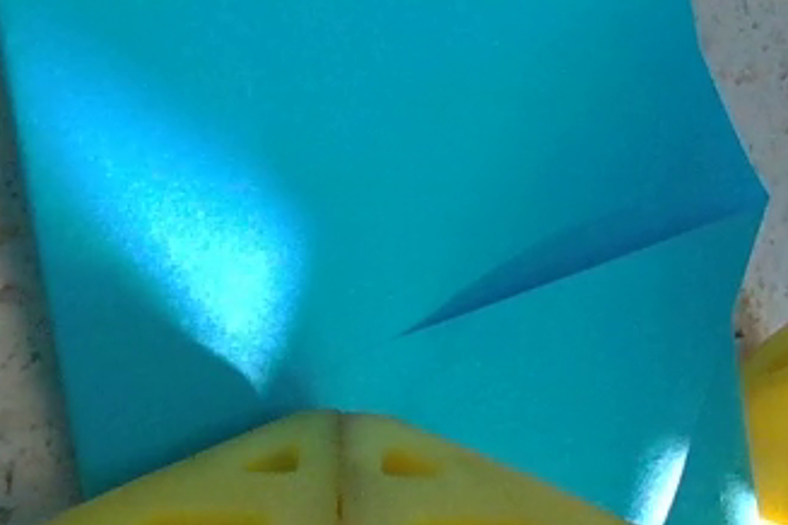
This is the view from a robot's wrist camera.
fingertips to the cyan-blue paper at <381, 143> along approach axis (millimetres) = 20
